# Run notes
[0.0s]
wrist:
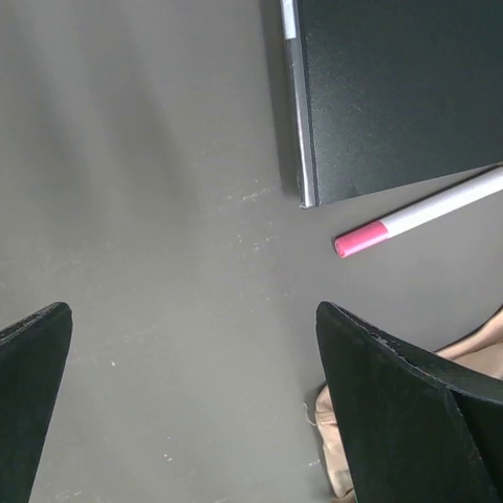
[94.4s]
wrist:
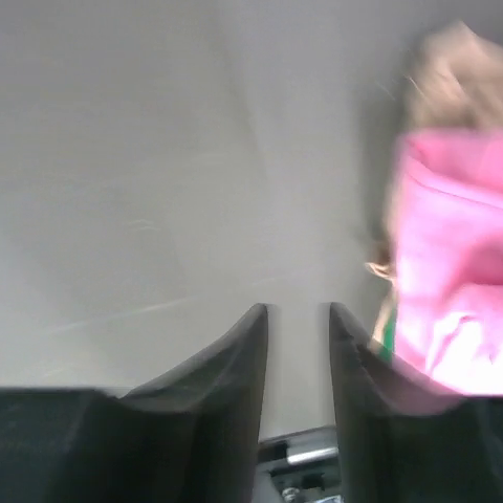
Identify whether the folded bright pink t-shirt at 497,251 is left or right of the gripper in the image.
Right, no doubt.
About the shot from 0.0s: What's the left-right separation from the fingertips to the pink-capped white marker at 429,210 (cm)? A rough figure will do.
Close to 14 centimetres right.
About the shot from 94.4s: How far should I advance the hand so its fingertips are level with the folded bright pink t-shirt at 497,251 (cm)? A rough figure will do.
Approx. 3 centimetres.
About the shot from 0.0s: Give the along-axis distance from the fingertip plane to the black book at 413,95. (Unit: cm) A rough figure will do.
Around 12 centimetres forward.
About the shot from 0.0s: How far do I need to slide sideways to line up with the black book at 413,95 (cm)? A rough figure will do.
Should be 12 centimetres right.
